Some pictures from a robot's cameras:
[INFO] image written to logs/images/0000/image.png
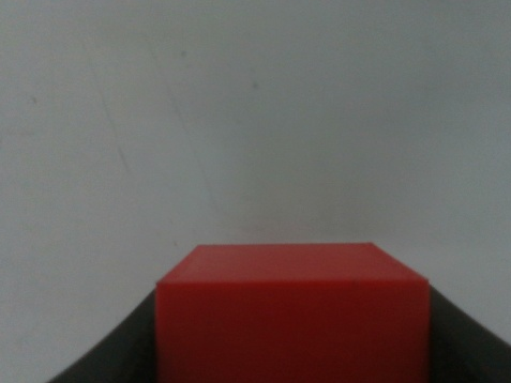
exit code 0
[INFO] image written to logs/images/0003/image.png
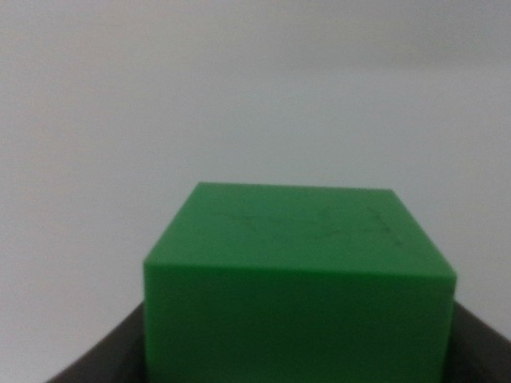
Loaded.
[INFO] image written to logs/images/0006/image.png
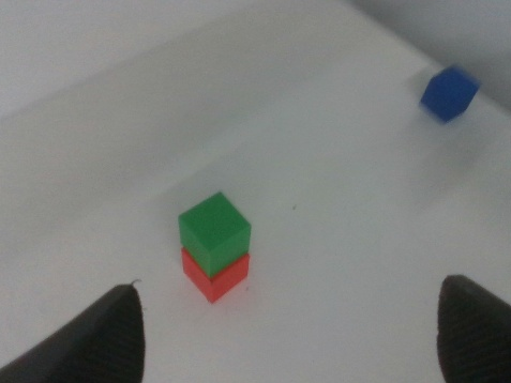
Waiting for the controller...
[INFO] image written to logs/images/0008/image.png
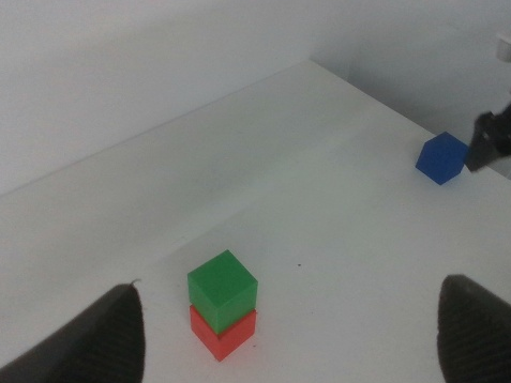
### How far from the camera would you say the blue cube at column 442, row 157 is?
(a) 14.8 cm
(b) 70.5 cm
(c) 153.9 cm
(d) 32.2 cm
(b) 70.5 cm

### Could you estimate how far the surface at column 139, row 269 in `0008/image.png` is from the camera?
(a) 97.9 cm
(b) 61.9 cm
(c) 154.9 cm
(b) 61.9 cm

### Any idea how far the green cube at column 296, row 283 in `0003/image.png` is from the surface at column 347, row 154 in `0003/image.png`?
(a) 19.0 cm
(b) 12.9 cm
(b) 12.9 cm

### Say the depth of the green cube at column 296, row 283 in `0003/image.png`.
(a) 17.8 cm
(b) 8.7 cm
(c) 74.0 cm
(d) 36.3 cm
(b) 8.7 cm

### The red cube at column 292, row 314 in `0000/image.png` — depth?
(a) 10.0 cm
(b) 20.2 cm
(a) 10.0 cm

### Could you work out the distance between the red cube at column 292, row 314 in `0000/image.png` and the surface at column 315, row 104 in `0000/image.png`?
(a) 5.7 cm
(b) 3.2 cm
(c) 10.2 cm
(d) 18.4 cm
(c) 10.2 cm

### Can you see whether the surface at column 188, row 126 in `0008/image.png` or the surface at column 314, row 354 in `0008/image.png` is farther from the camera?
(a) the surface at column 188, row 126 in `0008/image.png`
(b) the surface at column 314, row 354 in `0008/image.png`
(a) the surface at column 188, row 126 in `0008/image.png`

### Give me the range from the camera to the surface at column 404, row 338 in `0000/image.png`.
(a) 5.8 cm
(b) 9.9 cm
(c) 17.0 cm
(b) 9.9 cm

